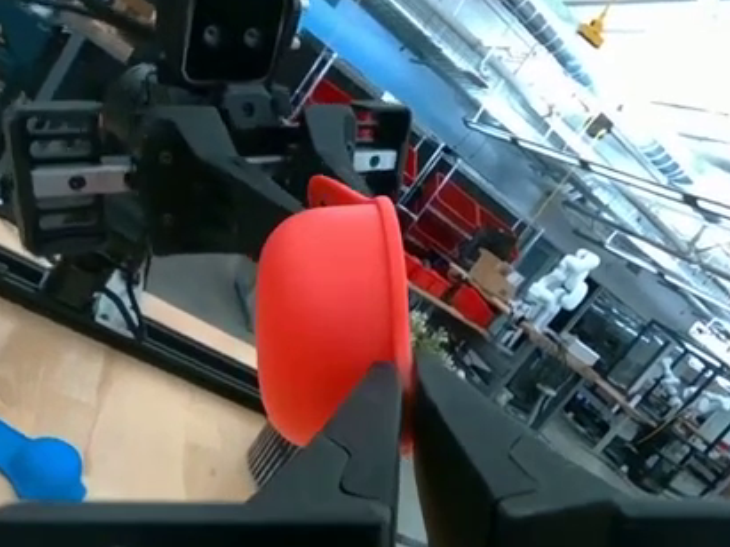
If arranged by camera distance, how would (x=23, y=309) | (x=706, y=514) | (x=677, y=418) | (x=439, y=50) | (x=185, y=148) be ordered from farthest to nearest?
(x=677, y=418)
(x=439, y=50)
(x=23, y=309)
(x=185, y=148)
(x=706, y=514)

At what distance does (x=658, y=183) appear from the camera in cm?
492.3

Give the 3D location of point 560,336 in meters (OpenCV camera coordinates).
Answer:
(1.258, 0.408, 3.748)

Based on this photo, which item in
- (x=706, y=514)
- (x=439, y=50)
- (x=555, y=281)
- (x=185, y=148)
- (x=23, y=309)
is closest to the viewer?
(x=706, y=514)

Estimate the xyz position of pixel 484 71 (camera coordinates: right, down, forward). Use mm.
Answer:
(949, -1614, 4666)

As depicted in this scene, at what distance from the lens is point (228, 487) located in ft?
1.782

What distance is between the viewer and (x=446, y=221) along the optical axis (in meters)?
4.873

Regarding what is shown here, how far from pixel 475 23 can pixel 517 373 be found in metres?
2.690

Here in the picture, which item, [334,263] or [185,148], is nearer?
[334,263]

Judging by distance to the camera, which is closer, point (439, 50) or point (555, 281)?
point (555, 281)

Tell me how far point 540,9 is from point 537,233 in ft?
6.121

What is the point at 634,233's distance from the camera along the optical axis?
5234 millimetres

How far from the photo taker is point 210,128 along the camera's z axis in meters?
0.212

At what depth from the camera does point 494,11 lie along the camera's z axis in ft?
14.756

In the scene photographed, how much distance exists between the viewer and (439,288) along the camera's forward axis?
3.724m

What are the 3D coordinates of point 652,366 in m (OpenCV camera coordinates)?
(2.541, 0.827, 5.149)

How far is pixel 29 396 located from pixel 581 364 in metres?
3.706

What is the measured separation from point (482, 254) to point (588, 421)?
92.89 inches

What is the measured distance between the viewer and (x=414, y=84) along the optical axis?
15.709 ft

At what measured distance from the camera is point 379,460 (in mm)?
67

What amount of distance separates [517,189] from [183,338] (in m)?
4.811

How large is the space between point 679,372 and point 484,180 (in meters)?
2.424

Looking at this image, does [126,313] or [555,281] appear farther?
[555,281]
